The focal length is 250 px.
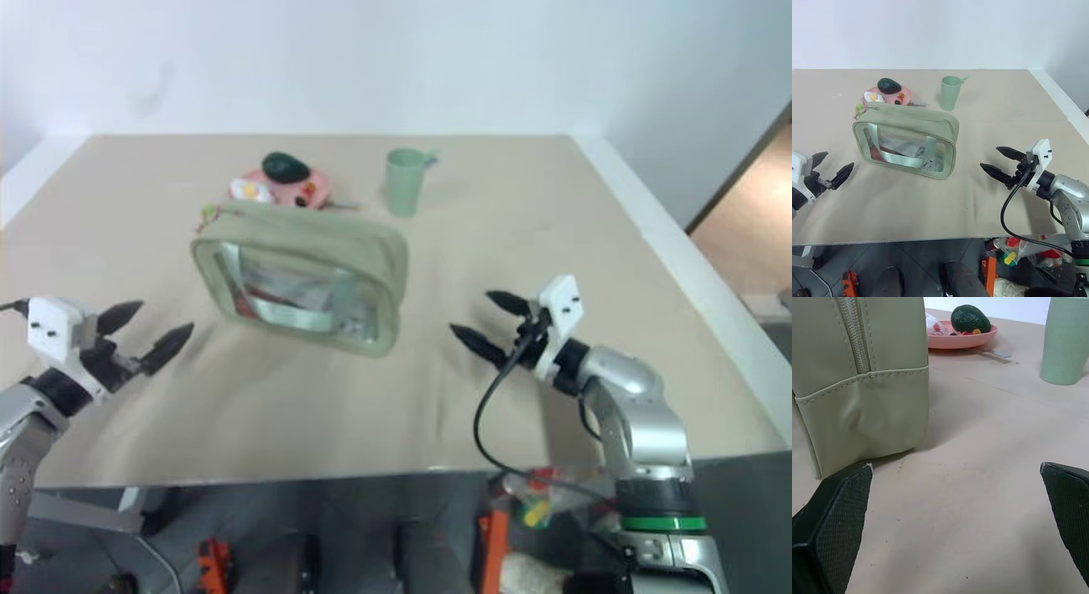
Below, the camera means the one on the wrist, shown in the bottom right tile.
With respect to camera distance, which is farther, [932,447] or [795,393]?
[932,447]

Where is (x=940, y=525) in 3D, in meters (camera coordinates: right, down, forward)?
(0.000, 0.050, 0.153)

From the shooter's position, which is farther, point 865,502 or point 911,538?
point 911,538

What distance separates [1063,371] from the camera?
0.319 metres

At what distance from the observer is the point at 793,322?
120 mm

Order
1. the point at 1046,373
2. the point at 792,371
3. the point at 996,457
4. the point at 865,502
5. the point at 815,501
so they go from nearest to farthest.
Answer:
1. the point at 815,501
2. the point at 865,502
3. the point at 792,371
4. the point at 996,457
5. the point at 1046,373

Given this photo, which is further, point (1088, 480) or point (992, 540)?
point (992, 540)

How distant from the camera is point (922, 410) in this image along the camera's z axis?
0.189 m

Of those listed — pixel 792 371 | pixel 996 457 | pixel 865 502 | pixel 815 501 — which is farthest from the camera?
pixel 996 457

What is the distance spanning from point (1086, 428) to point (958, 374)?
182mm

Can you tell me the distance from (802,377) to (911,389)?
7.0cm

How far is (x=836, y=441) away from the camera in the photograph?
162 mm

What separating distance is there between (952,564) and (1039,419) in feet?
0.594

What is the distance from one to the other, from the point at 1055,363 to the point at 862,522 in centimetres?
31.7

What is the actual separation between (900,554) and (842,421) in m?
0.091

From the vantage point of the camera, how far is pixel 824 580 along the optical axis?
0.196 feet

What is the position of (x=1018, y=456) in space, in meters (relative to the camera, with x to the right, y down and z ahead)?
(0.066, 0.009, 0.208)

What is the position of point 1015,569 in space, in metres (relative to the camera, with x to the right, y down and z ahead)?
(0.040, 0.066, 0.130)

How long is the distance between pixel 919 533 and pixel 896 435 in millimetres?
76

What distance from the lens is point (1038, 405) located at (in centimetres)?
28.2

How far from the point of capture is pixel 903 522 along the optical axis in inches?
6.10

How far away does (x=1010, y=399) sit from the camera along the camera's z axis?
0.957ft

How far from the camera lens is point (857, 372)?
0.153m
